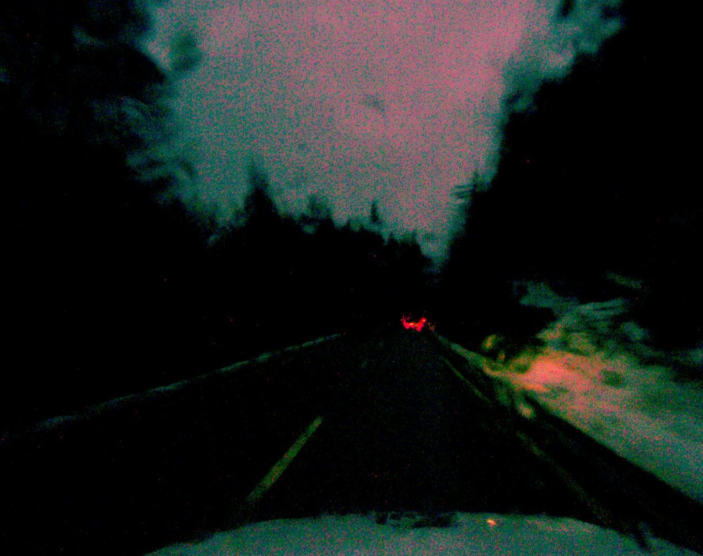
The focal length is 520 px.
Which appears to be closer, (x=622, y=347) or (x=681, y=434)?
(x=681, y=434)

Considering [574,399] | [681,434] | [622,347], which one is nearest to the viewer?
[681,434]

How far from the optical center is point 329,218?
6247 cm

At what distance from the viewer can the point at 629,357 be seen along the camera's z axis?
33.1ft

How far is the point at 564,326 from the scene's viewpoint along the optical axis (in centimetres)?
1323

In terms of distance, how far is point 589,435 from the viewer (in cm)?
601

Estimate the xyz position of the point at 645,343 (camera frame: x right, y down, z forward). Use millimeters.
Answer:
(6059, 1306, 10075)

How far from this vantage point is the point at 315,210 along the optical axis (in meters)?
63.4

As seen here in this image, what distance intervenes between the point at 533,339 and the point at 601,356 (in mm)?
2155

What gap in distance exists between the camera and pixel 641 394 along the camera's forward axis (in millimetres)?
8226

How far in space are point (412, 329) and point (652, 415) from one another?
199 ft

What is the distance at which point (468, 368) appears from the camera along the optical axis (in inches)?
634

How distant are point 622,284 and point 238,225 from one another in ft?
129

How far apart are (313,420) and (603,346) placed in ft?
24.5

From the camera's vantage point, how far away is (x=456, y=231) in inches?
2215

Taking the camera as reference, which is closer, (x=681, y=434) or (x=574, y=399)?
(x=681, y=434)

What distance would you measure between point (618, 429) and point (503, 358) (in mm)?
7552

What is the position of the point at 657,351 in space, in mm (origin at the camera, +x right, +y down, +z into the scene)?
(5977, 1384, 9517)

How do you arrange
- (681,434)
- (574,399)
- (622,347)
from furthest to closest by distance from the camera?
1. (622,347)
2. (574,399)
3. (681,434)

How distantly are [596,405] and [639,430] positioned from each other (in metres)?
1.64

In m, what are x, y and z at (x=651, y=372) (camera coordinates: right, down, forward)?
(5.36, 1.65, 8.68)

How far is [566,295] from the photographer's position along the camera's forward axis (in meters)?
20.4
